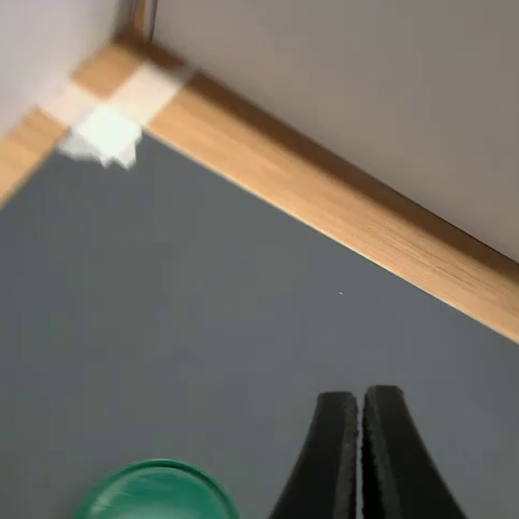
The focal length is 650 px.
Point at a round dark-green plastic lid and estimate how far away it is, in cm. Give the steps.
Position in the image: (155, 489)
Edges: (93, 489), (224, 489)
Apparent size = 224 - 93 = 131 px
True size ≈ 6.6 cm
Distance from the camera = focal length * true size / apparent size = 650 * 6.6 / 131 = 32.7 cm
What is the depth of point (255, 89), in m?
0.47
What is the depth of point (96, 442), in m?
0.35
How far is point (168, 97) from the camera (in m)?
0.47
